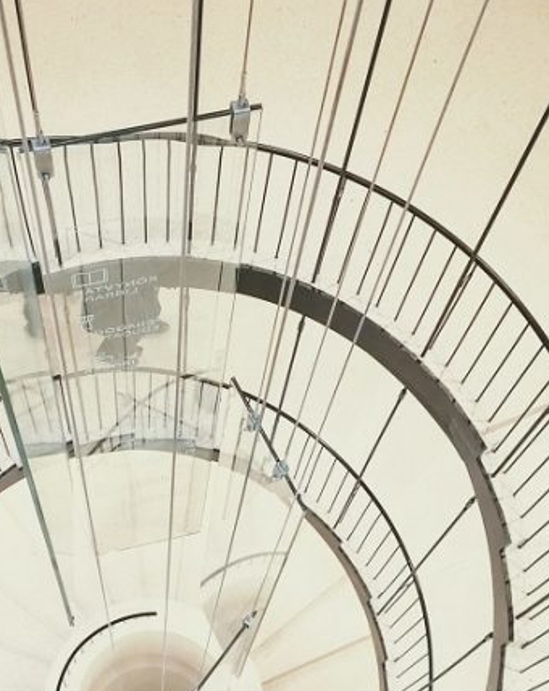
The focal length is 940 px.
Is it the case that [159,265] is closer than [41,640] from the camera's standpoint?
Yes

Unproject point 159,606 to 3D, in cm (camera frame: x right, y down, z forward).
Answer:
(-90, 205, 714)

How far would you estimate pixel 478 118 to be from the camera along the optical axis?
6349 millimetres

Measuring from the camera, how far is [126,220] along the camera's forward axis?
488 centimetres

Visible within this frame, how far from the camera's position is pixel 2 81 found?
4.93 m

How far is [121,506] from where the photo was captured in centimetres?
458

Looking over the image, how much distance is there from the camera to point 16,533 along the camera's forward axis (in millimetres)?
7175

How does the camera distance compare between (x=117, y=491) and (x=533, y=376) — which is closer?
(x=117, y=491)

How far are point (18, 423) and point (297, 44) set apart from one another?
486 cm

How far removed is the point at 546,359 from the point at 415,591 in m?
1.63

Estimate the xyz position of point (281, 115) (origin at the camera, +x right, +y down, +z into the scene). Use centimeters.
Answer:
(3, -146, 620)

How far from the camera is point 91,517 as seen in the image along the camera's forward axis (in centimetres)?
434

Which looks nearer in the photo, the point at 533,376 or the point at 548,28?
the point at 533,376

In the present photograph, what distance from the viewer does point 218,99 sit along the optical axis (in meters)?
6.12

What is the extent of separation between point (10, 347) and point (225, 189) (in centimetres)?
204

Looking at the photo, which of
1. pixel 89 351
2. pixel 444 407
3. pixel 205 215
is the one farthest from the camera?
pixel 444 407

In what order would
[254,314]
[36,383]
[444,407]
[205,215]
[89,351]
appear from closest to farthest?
1. [36,383]
2. [89,351]
3. [205,215]
4. [444,407]
5. [254,314]

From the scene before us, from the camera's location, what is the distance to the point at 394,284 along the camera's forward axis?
19.1 ft

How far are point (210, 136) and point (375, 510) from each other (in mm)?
3455

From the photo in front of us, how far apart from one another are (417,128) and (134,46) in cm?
191

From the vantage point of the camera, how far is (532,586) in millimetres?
5025

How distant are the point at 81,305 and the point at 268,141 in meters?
3.31

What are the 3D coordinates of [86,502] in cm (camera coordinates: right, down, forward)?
(-84, 71, 409)
